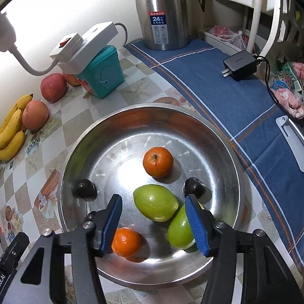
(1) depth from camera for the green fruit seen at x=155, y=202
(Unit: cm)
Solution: ~13.8 cm
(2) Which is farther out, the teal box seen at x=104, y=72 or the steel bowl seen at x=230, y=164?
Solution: the teal box
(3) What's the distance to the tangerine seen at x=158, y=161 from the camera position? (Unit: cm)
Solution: ~16.0 cm
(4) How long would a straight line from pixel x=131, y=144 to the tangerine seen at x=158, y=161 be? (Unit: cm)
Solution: ~6.3 cm
